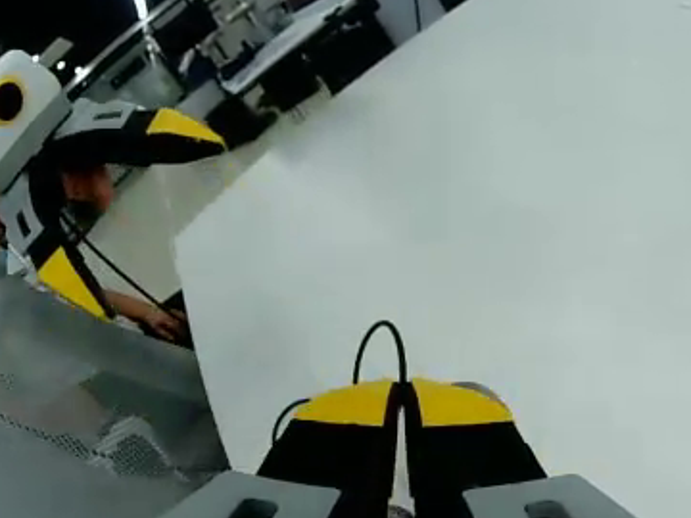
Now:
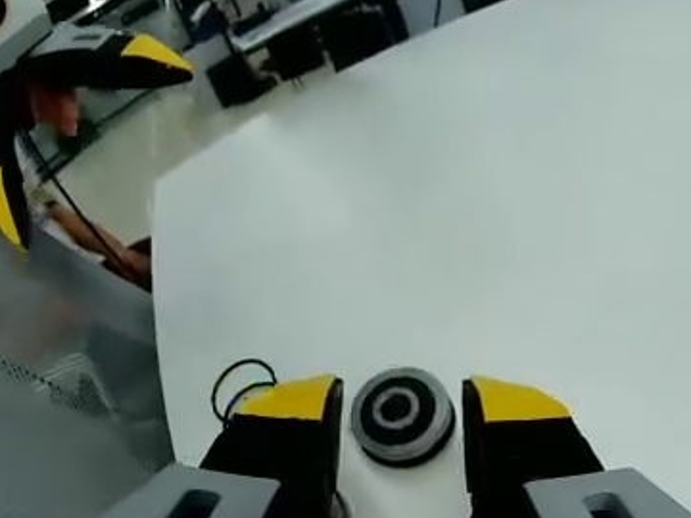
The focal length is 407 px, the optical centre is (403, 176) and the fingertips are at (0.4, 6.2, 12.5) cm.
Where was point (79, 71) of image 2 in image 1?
[107, 149]
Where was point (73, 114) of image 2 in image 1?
[107, 189]
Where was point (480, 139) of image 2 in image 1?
[486, 135]
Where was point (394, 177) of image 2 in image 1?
[409, 190]
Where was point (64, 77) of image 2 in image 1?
[92, 156]
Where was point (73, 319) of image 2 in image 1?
[120, 387]
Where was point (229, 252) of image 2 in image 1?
[263, 293]
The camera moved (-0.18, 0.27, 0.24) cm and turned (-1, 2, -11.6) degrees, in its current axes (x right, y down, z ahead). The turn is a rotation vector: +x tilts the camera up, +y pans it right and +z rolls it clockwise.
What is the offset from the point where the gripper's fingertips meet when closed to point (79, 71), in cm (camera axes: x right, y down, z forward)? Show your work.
Same point in image 1: (107, 149)
Lens distortion: too large to triangulate
Depth ≈ 18.0 cm
Right of the camera ≈ -19.3 cm
Down from the camera ≈ -6.3 cm
Offset = (right, down, depth) − fingertips = (-19.3, -6.3, 18.0) − (0.4, 6.2, 12.5) = (-19.7, -12.5, 5.5) cm
Between the fingers? no
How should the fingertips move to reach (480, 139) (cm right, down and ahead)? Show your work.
Same point in image 1: (486, 135)
Lens distortion: small
With the camera's turn undone = (486, 135) rotated by (1, -2, 11.6) degrees = (479, 144)
Parallax in y = 144 − 139 = 5 px, too small to triangulate
Depth ≈ 31.6 cm
Right of the camera ≈ 6.1 cm
Down from the camera ≈ -3.0 cm
Offset = (right, down, depth) − fingertips = (6.1, -3.0, 31.6) − (0.4, 6.2, 12.5) = (5.7, -9.2, 19.1) cm
Between the fingers? no
